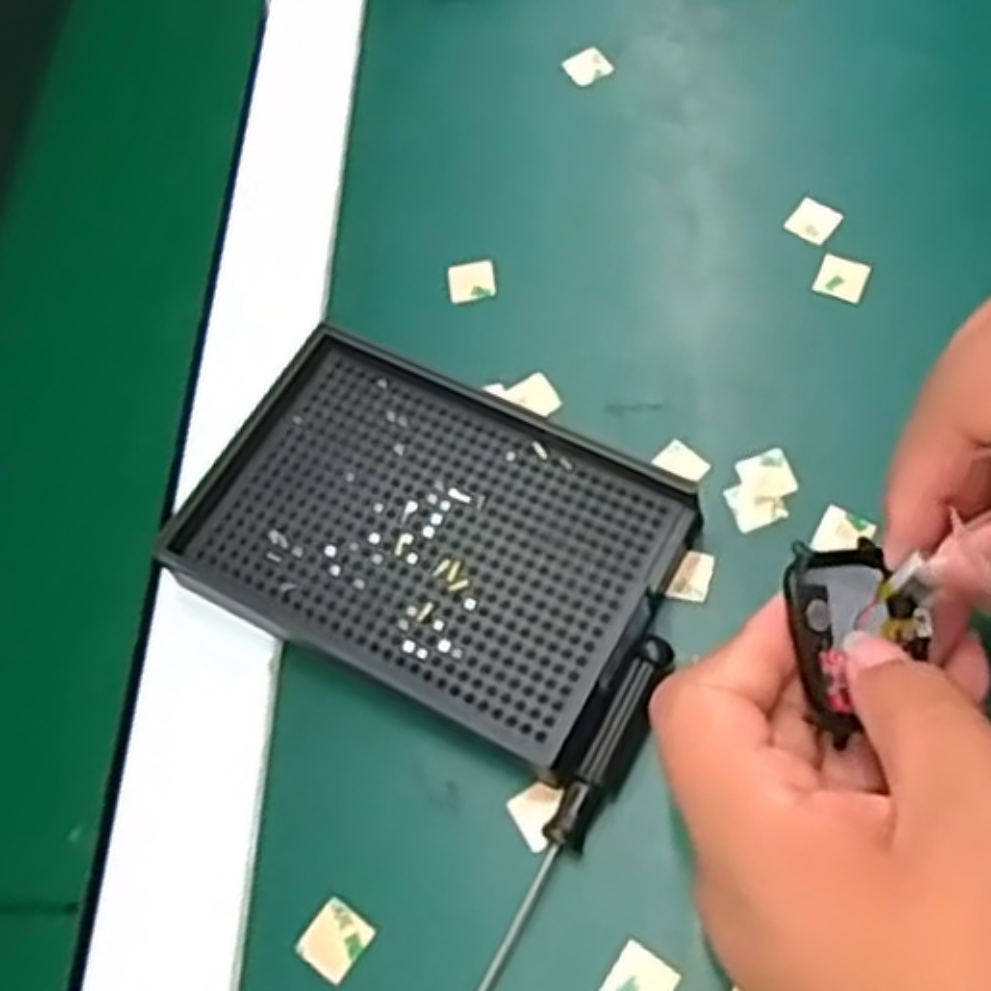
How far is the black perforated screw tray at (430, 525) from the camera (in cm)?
37.0
